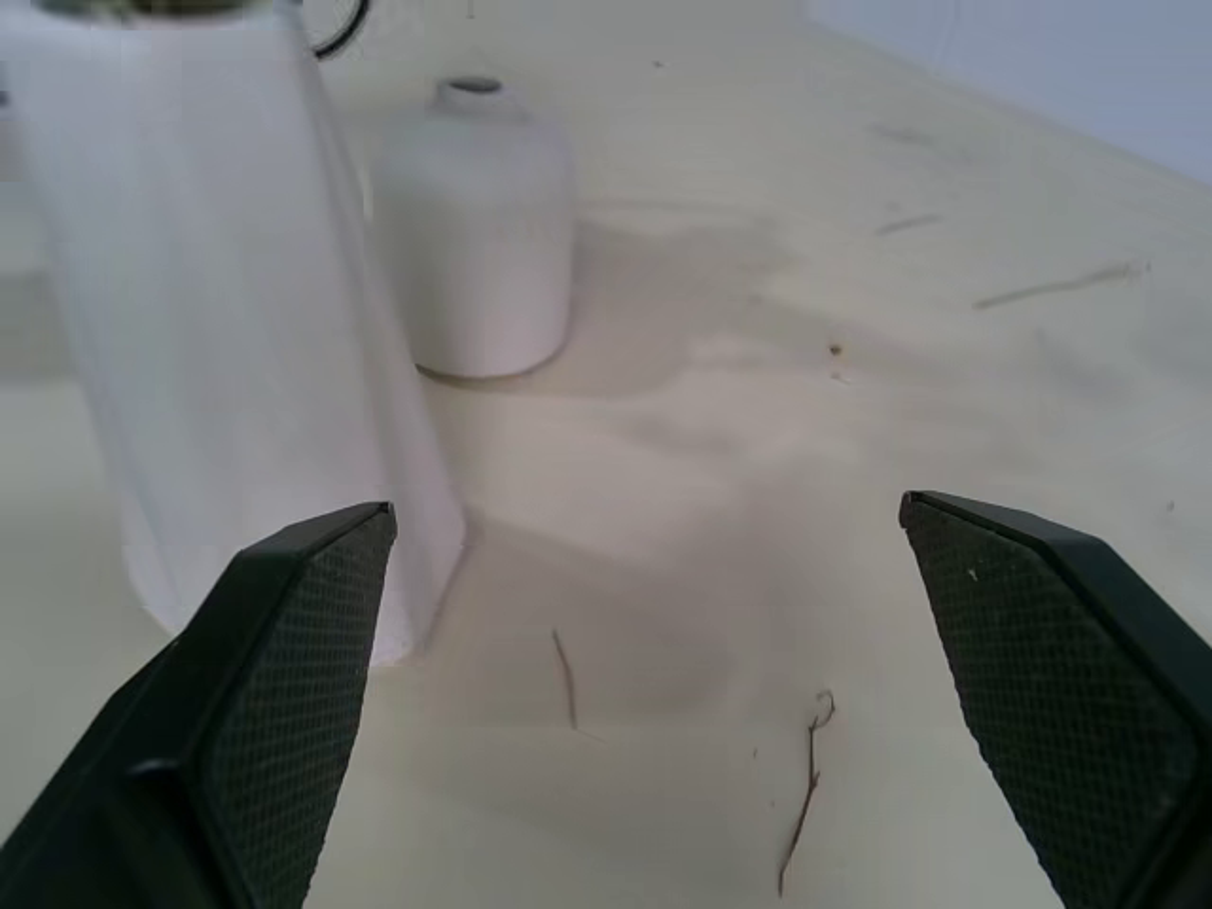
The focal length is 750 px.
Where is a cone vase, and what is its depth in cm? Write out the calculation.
Position in the image: (245, 324)
Edges: (77, 363), (385, 283)
Size in pixels = √((385 − 77)² + (363 − 283)²) = 318 px
Physical size ≈ 5.5 cm
Depth = focal length × physical size ÷ size in pixels = 750 × 5.5 ÷ 318 = 13.0 cm
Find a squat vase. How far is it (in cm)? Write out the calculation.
Position in the image: (478, 226)
Edges: (474, 76), (474, 377)
Size in pixels = 377 − 76 = 301 px
Physical size ≈ 10.0 cm
Depth = focal length × physical size ÷ size in pixels = 750 × 10.0 ÷ 301 = 24.9 cm
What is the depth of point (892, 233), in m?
0.419
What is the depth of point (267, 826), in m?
0.065
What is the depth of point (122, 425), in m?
0.136
